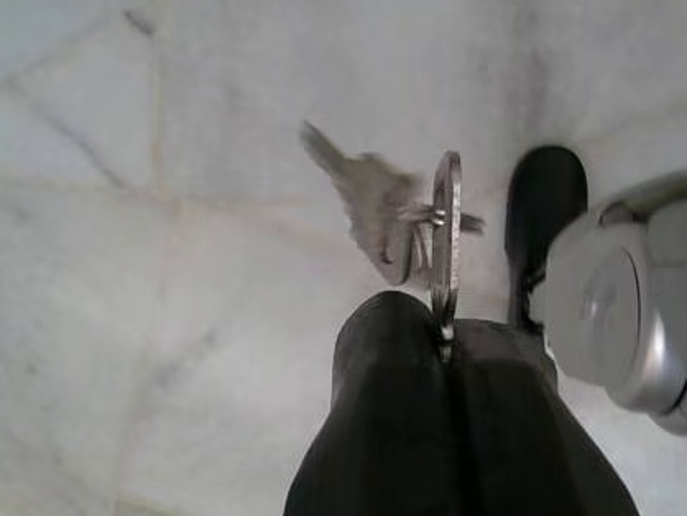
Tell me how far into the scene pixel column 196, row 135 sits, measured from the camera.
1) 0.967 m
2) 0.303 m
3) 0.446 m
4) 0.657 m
4
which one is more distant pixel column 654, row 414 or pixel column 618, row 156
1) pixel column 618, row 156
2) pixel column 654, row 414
1
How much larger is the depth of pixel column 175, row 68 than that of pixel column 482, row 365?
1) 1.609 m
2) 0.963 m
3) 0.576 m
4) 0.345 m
3
